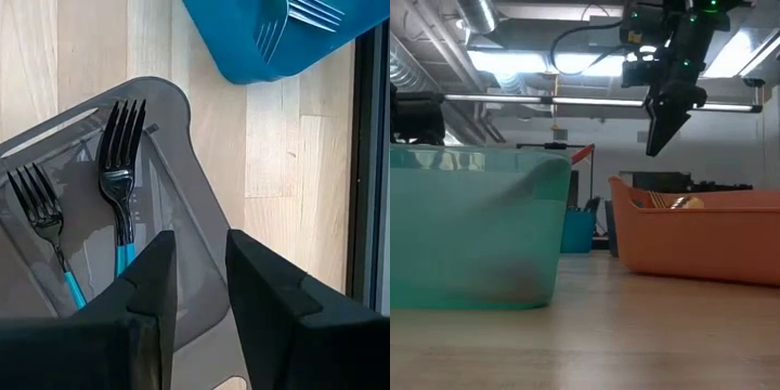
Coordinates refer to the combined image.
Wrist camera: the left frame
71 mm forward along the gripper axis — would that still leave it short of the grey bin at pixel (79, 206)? yes
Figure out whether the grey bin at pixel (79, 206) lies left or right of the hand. left
